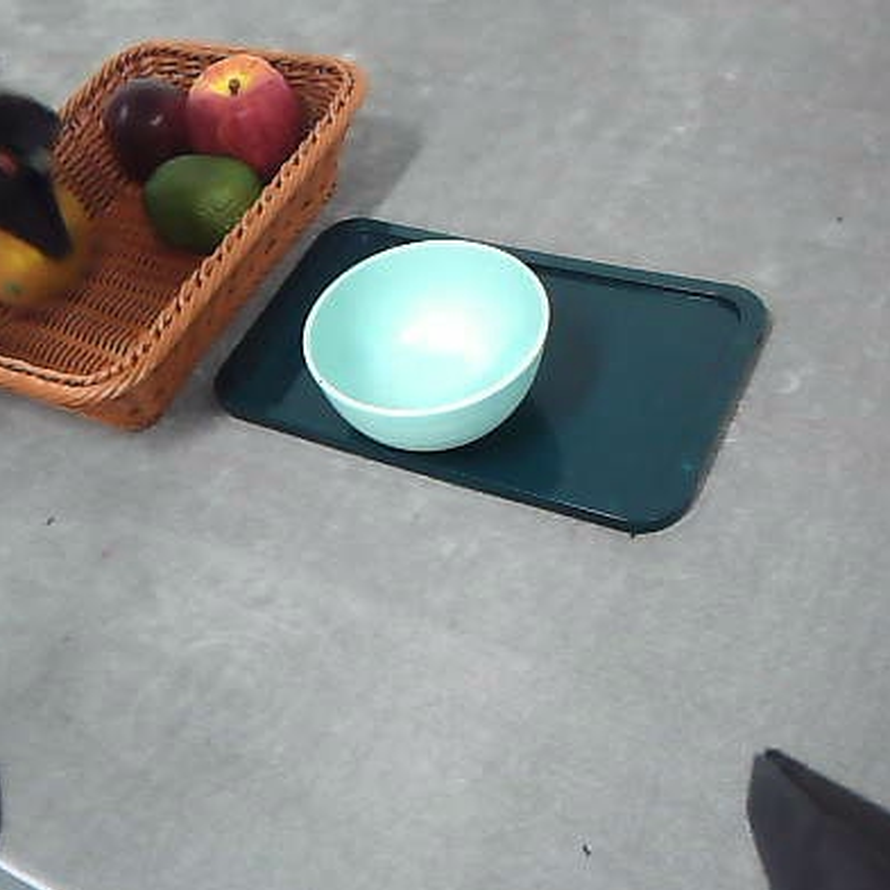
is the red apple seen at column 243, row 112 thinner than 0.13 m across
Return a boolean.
true
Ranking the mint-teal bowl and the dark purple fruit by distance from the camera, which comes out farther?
the dark purple fruit
